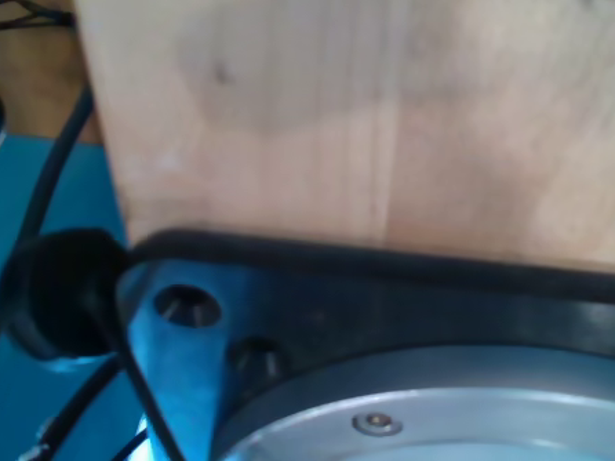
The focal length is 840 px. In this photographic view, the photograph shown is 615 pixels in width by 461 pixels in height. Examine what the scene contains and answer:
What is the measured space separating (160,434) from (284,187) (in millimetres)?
52

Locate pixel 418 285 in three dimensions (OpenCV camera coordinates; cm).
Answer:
(1.8, 0.9, 13.4)

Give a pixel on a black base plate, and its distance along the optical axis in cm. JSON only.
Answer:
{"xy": [435, 287], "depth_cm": 13.4}

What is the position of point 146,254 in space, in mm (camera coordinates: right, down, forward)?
(-27, 4, 143)

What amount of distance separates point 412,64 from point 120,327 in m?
0.076

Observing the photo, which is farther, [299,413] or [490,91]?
[299,413]

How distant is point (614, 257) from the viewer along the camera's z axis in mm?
132

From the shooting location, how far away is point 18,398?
1077 mm

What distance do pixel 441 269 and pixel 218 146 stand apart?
41mm

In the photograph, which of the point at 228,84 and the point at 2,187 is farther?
the point at 2,187

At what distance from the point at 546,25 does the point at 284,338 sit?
72 millimetres

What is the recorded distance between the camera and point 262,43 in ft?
0.366

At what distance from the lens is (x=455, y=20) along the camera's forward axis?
105 millimetres

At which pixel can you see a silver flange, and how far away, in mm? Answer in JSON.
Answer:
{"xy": [503, 453], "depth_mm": 138}

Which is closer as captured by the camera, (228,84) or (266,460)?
(228,84)

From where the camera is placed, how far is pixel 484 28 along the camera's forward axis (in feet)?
0.346

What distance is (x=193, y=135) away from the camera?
0.410 ft

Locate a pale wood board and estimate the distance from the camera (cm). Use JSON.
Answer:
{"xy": [407, 66], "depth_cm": 11.1}

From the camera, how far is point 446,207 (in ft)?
0.422

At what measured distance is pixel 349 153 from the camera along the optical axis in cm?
12.3
